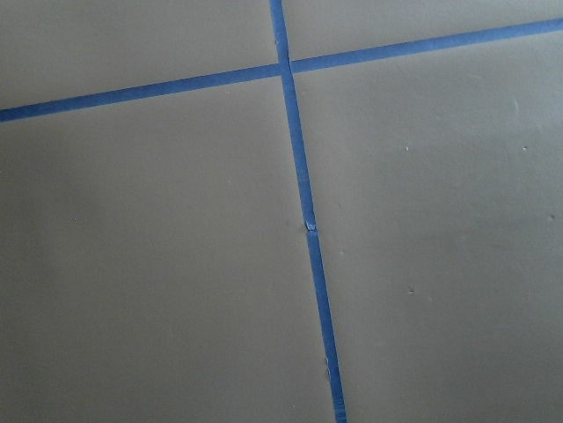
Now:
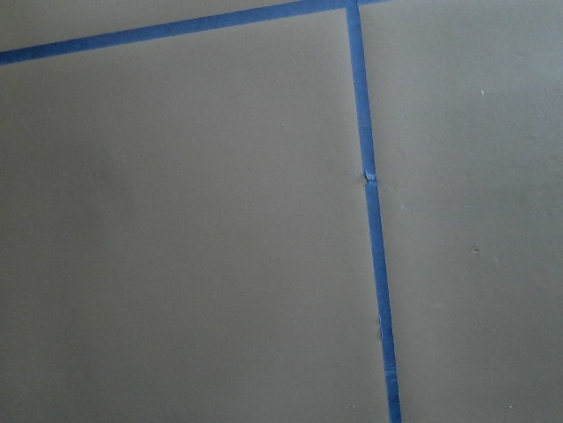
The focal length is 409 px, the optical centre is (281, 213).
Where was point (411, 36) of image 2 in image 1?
[341, 100]
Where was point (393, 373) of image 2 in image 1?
[342, 411]
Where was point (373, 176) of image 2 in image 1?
[313, 226]
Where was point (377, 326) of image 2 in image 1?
[325, 366]
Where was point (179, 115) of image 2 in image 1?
[128, 174]
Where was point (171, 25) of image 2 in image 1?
[119, 92]
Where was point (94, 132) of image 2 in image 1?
[46, 193]
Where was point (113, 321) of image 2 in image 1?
[67, 375]
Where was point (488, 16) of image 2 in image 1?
[408, 81]
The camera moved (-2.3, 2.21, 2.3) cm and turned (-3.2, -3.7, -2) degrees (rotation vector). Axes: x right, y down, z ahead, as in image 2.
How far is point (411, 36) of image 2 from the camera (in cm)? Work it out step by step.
Same point in image 1: (341, 100)
Lens distortion: small
Corrected for the turn = (341, 100) rotated by (3.2, 3.7, 2) degrees = (374, 76)
Shift in y = 76 - 36 = 40 px
Pixels from centre = 76 - 213 = -137 px
Depth = (focal length · move down - pixels from centre · move ahead) / shift = (409 · 2.21 - (-137) · 2.3) / 40 = (903.89 - (-315.1)) / 40 = 1218.99 / 40 = 30.5 cm
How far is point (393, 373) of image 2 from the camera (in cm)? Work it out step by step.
Same point in image 1: (342, 411)
Lens distortion: small
Corrected for the turn = (342, 411) rotated by (3.2, 3.7, 2) degrees = (361, 388)
Shift in x = 361 - 393 = -32 px
Pixels from centre = 361 - 281 = 80 px
Depth = (focal length · move right - pixels from centre · move ahead) / shift = (409 · (-2.3) - 80 · 2.3) / (-32) = (-940.7 - 184) / (-32) = -1124.7 / (-32) = 35.1 cm
